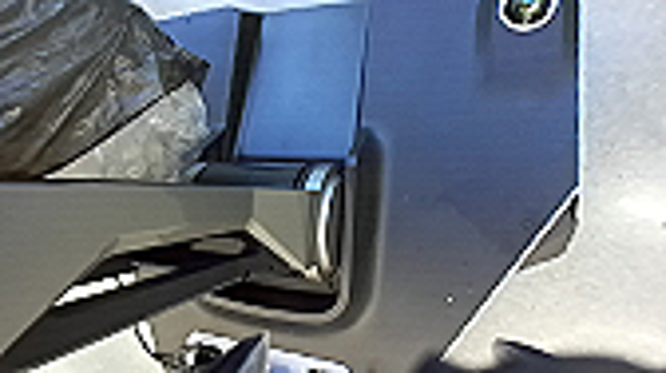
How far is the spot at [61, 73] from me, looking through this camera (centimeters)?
24.0 centimeters
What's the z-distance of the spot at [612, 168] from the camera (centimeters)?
57.5 centimeters
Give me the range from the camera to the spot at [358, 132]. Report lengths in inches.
16.1 inches
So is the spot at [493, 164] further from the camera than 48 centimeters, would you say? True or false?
False
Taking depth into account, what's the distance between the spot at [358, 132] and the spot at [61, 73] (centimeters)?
27.2 centimeters
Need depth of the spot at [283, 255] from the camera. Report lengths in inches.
12.2 inches
